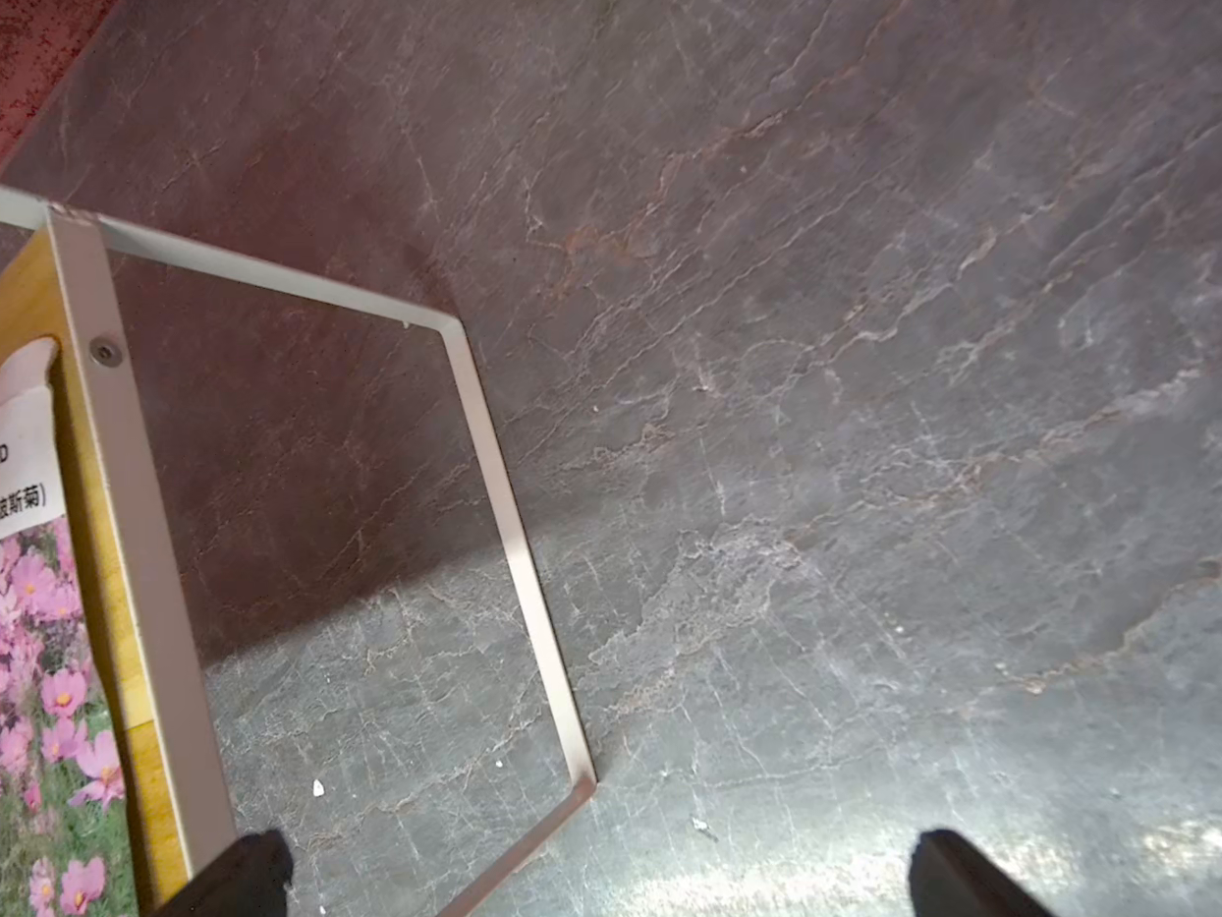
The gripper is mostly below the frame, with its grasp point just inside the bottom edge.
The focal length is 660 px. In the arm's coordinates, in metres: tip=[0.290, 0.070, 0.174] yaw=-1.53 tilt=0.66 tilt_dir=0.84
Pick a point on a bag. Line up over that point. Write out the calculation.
Bag: at (5, 749)
Going straight down, the gripper lands at: (813, 640)
Offset right in the picture: about -0.171 m
Offset up in the picture: about -0.013 m
Picture right, in the arm's axes = (cos(yaw), sin(yaw)) = (cos(-1.53), sin(-1.53)) = (0.041, -0.999)
Picture up, in the arm's axes = (-sin(yaw), cos(yaw)) = (0.999, 0.041)
Move = offset right * picture right + offset up * picture up = -0.171 * (0.041, -0.999) + (-0.013) * (0.999, 0.041) = (-0.020, 0.170) m
Target = tip + move = (0.290, 0.070) + (-0.020, 0.170) = (0.270, 0.240) m
Distance to move = sqrt((-0.020)^2 + 0.170^2) = 0.171 m
Lined up already (within 0.02 m)? 0.171 >= 0.02, so no
